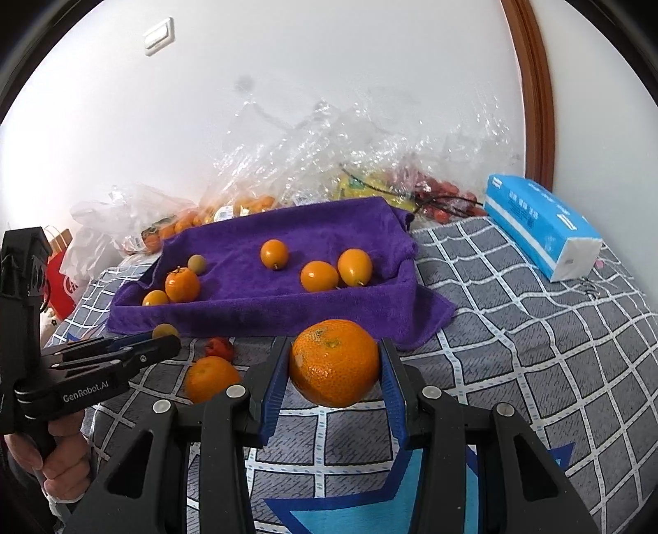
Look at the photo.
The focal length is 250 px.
closest to cam between the surface at 406,236 and the checked bedspread at pixel 535,329?
the checked bedspread at pixel 535,329
Let me know whether the surface at 311,145 is farther from the camera than 240 mm. Write 1 for yes and 0 for no.
1
What's the camera's distance to the surface at 203,287?
278 mm
How far into the scene is the surface at 395,476, counting from the camera?
98 mm
